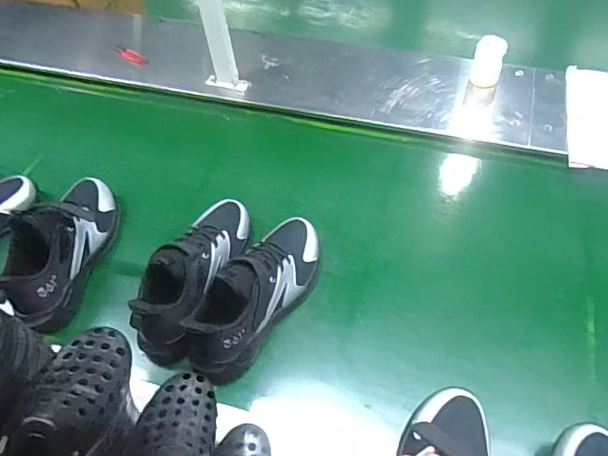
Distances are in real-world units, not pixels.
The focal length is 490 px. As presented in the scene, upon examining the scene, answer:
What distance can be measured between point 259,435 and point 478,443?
0.24 meters

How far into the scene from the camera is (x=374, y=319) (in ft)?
2.31

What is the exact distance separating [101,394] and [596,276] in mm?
690

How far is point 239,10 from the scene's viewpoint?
246.1cm

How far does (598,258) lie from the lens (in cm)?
74.0

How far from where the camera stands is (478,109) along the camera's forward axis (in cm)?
89.9

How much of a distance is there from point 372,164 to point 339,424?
0.45m

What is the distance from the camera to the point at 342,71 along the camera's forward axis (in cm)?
100.4

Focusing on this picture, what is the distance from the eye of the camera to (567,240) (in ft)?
2.50

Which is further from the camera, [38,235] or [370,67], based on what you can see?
[370,67]

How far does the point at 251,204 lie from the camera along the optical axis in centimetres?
85.8

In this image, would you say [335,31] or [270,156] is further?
[335,31]

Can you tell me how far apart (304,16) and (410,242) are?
76.83 inches

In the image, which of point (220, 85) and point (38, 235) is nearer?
point (38, 235)

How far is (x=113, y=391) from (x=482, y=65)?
82.1 cm

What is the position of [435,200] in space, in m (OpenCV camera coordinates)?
(0.224, -0.047, 0.819)

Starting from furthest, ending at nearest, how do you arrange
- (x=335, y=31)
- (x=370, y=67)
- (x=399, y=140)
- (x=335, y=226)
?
(x=335, y=31) > (x=370, y=67) > (x=399, y=140) > (x=335, y=226)

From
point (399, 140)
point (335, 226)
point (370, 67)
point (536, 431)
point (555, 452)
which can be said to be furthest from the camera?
point (370, 67)

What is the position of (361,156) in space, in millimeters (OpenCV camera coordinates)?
(105, -131, 891)

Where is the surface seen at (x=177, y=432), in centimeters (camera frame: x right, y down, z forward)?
(-11.6, 18.9, 45.7)

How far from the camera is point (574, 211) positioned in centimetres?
78.2

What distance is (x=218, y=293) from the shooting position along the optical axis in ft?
2.09

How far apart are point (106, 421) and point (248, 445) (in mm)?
146
